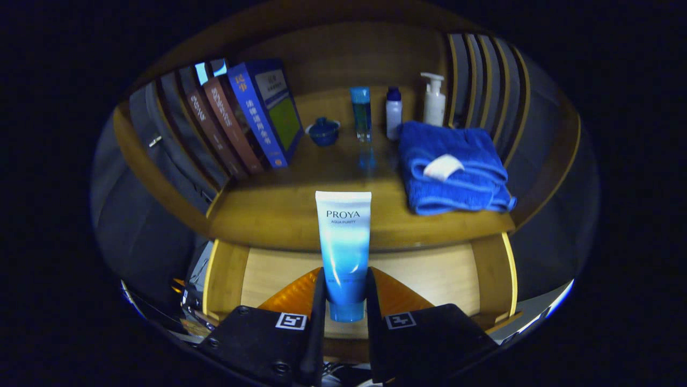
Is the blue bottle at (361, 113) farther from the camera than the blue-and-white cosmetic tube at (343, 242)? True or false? True.
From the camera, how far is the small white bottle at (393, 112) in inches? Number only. 11.3
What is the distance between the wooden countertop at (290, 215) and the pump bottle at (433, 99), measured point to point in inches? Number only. 13.9
